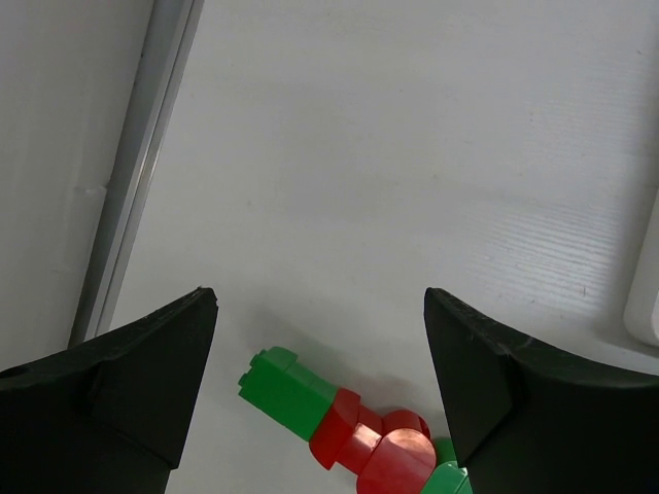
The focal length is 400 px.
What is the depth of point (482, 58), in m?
0.31
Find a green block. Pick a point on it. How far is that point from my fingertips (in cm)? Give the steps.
Where the fingertips would meet: at (316, 296), depth ≈ 14.9 cm
Green block: at (280, 386), depth ≈ 27.3 cm
Ahead = object depth - fingertip depth = 27.3 - 14.9 = 12.4 cm
Right of the fingertips ≈ -2.9 cm
Down from the fingertips ≈ 7.5 cm
Distance = √(ahead² + right² + down²) = √(12.4² + (-2.9)² + 7.5²) = 14.8 cm
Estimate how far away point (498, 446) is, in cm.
8.2
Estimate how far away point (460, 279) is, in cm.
30.0
